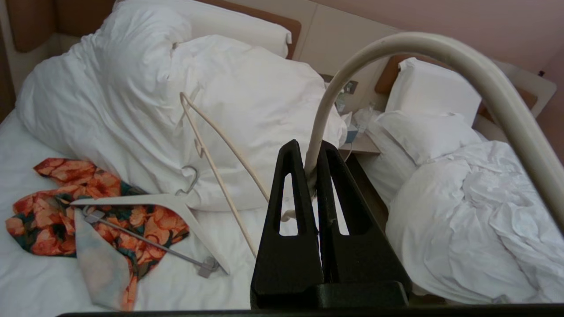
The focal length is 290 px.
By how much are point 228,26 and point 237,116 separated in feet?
1.48

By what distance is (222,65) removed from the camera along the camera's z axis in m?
0.82

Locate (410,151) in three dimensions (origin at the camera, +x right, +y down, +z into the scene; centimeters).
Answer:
(69.0, -6.5, 151.1)

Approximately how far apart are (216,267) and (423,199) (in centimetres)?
95.7

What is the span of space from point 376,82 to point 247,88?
138.4 centimetres

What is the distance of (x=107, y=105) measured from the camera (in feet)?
2.56

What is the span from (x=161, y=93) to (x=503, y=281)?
1.25 m

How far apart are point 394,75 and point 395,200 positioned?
2.956ft

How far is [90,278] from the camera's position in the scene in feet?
2.10

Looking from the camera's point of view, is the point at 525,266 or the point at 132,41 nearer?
the point at 132,41

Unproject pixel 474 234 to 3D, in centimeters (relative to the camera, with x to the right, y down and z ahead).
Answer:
(75.6, 27.5, 110.3)

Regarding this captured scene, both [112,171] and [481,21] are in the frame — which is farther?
[481,21]

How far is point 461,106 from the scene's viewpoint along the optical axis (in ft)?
6.12

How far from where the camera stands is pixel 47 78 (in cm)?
81.3

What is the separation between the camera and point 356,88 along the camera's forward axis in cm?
192.8

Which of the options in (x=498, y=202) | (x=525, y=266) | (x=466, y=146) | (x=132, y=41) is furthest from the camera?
(x=466, y=146)

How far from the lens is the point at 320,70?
67.41 inches

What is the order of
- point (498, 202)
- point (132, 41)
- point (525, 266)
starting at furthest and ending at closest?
point (498, 202) → point (525, 266) → point (132, 41)

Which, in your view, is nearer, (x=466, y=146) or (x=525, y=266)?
(x=525, y=266)

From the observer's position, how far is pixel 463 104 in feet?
6.09

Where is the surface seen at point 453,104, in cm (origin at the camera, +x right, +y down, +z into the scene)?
(112.2, -38.6, 184.0)

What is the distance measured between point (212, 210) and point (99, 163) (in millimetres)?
352

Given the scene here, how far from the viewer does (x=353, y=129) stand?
5.452 feet
